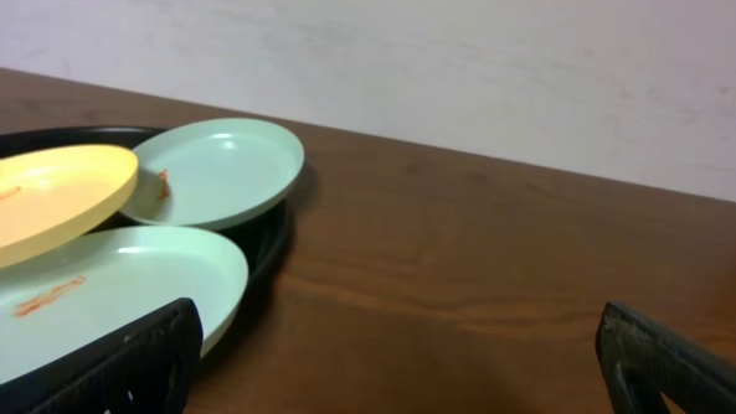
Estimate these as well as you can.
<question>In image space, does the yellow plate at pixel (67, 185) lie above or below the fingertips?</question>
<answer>Above.</answer>
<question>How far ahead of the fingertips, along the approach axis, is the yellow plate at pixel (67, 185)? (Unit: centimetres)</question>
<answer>25.8 centimetres.</answer>
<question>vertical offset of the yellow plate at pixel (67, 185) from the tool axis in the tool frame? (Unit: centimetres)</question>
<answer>Down by 7.6 centimetres.</answer>
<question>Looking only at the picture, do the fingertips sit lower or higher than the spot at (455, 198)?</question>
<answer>Lower.</answer>
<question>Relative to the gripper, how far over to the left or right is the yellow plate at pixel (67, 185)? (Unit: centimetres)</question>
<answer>Left by 29.9 centimetres.</answer>
